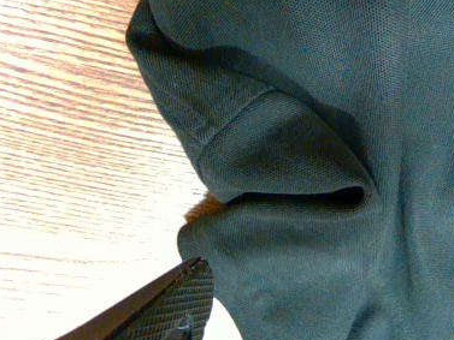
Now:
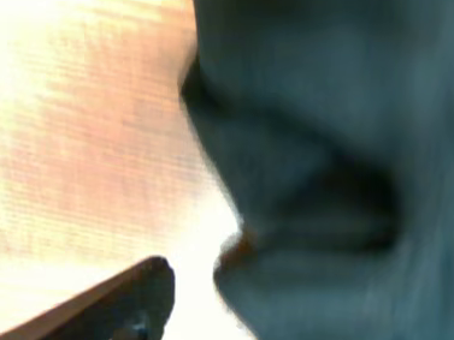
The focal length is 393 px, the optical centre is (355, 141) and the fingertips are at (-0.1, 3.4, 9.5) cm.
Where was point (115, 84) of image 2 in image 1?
[62, 42]
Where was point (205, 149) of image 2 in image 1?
[161, 112]
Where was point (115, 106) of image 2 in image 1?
[63, 66]
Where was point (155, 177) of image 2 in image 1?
[111, 143]
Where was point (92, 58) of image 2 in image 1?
[37, 14]
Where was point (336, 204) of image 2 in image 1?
[298, 165]
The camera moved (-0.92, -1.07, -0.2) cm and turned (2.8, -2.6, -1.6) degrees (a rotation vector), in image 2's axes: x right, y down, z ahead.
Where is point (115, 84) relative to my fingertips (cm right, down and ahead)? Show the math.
Same point in image 1: (62, 42)
Lens distortion: small
Corrected for the turn = (62, 42) rotated by (-2.8, 2.6, 1.6) degrees = (94, 57)
Disparity in y = 57 − 84 = -27 px
Pixels from centre = 57 − 141 = -84 px
Depth = (focal length × move down − pixels from centre × move ahead) ÷ disparity = (393 × (-1.07) − (-84) × (-0.2)) ÷ (-27) = (-420.51 − 16.8) ÷ (-27) = -437.31 ÷ (-27) = 16.2 cm
Right of the camera = (x − centre x) × depth ÷ focal length = (115 − 355) × 16.2 ÷ 393 = -9.9 cm
Down from the camera = (y − centre y) × depth ÷ focal length = (84 − 141) × 16.2 ÷ 393 = -2.3 cm
From the fingertips = (right, down, depth) − fingertips = (-9.9, -2.3, 16.2) − (-0.1, 3.4, 9.5) = (-9.8, -5.7, 6.7) cm
Would the fingertips close on that exact spot? no
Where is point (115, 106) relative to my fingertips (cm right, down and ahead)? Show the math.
Same point in image 1: (63, 66)
Lens distortion: small
Corrected for the turn = (63, 66) rotated by (-2.8, 2.6, 1.6) degrees = (94, 80)
Disparity in y = 80 − 106 = -26 px
Pixels from centre = 80 − 141 = -61 px
Depth = (focal length × move down − pixels from centre × move ahead) ÷ disparity = (393 × (-1.07) − (-61) × (-0.2)) ÷ (-26) = (-420.51 − 12.2) ÷ (-26) = -432.71 ÷ (-26) = 16.6 cm
Right of the camera = (x − centre x) × depth ÷ focal length = (115 − 355) × 16.6 ÷ 393 = -10.1 cm
Down from the camera = (y − centre y) × depth ÷ focal length = (106 − 141) × 16.6 ÷ 393 = -1.5 cm
From the fingertips = (right, down, depth) − fingertips = (-10.1, -1.5, 16.6) − (-0.1, 3.4, 9.5) = (-10.0, -4.9, 7.1) cm
Would the fingertips close on that exact spot? no
